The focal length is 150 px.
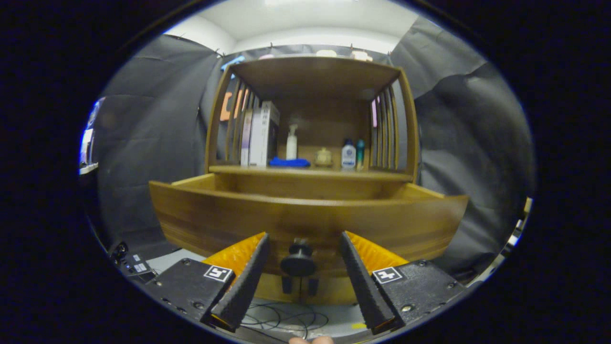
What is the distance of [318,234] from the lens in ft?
0.509

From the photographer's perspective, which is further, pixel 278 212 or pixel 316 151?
pixel 316 151

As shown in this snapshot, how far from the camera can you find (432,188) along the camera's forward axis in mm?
722

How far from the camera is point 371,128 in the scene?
0.630 metres

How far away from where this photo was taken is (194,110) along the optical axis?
2.974 ft

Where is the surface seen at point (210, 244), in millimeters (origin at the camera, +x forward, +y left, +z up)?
(163, 144, -118)

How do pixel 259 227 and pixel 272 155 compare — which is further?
pixel 272 155

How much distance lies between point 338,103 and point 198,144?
108.1cm

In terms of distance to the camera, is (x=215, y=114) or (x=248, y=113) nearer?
(x=215, y=114)

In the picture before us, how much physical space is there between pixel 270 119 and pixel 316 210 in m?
0.497

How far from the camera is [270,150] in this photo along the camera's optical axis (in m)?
0.572

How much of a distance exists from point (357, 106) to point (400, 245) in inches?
27.44

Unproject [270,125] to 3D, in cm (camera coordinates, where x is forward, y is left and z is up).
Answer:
(53.6, 14.7, 20.5)

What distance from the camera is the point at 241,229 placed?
15.7cm

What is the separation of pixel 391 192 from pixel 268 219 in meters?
0.347

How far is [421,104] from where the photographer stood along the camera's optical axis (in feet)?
2.518

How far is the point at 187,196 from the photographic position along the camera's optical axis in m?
0.153

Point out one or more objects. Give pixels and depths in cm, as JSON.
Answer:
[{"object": "pump bottle", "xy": [291, 142], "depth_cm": 62.9}, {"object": "jar", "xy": [323, 157], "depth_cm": 60.4}]
